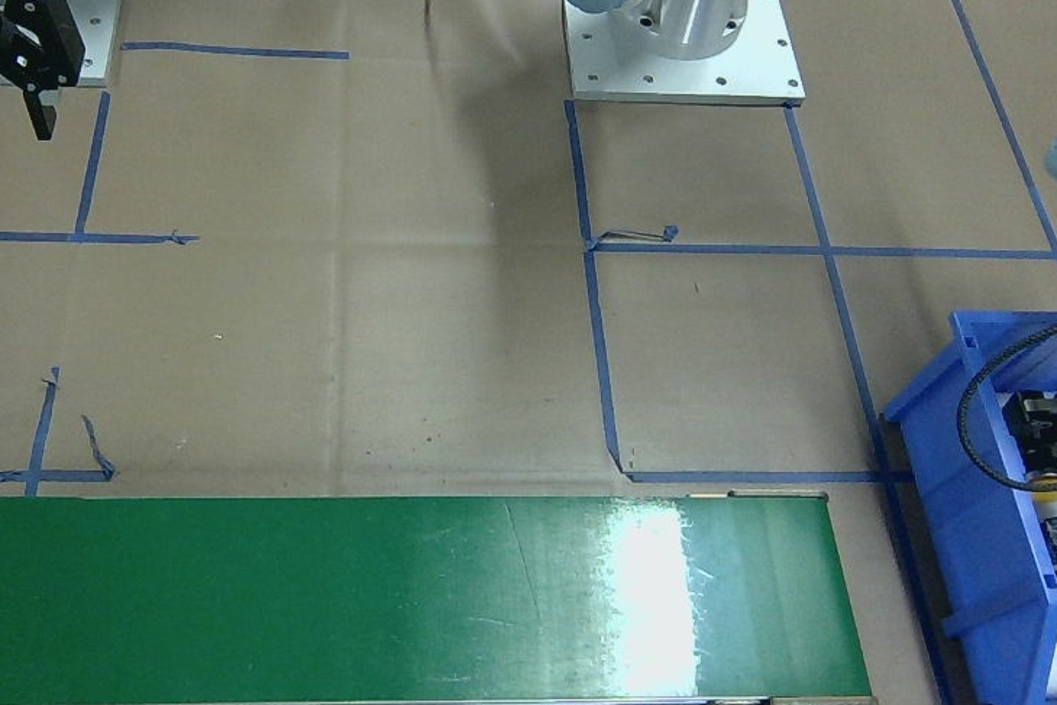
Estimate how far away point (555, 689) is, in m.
0.712
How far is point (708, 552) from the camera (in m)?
0.770
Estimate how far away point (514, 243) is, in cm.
98.4
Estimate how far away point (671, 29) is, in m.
1.074
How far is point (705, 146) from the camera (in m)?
1.051
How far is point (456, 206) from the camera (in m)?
1.001
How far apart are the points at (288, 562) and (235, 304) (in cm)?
28.0
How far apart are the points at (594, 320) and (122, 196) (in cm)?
47.3
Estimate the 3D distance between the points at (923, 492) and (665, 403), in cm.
22.5
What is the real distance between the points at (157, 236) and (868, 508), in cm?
68.8
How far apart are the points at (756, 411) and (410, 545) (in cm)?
35.3
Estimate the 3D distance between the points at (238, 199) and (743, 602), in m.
0.587
